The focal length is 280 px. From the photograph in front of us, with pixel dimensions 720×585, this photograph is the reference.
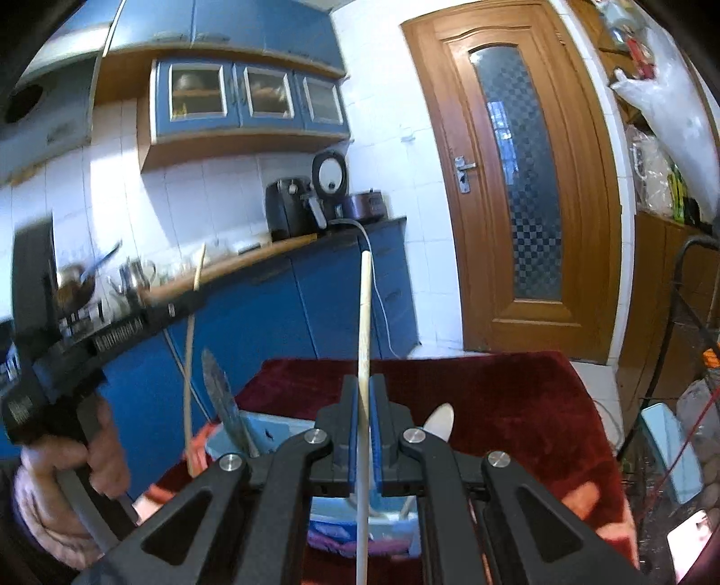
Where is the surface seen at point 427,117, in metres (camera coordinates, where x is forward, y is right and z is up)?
(1.098, 0.331, 0.974)

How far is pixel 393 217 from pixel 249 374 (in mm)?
1118

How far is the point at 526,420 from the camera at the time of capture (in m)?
0.277

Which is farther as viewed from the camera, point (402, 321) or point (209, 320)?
point (402, 321)

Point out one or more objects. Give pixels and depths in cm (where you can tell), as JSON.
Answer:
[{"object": "white round stick", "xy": [364, 315]}, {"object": "light-blue plastic utensil box", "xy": [261, 432], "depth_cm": 24.7}, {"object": "dark-red velvet tabletop", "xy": [495, 396], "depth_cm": 33.5}]

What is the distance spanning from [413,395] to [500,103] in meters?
1.289

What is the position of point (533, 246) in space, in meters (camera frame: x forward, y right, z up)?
(1.076, 0.801, 0.307)

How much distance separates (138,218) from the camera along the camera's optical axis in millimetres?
823

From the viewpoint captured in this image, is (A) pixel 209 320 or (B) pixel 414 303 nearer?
(A) pixel 209 320

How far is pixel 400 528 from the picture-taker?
0.483ft

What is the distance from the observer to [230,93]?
2.520 feet

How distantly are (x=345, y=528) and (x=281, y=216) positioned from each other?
1.171 m

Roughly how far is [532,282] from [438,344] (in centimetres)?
69.4

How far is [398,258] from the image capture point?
1.440 meters

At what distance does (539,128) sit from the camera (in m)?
0.816

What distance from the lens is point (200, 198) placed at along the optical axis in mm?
1039

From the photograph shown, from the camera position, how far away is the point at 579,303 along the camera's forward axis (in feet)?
3.325
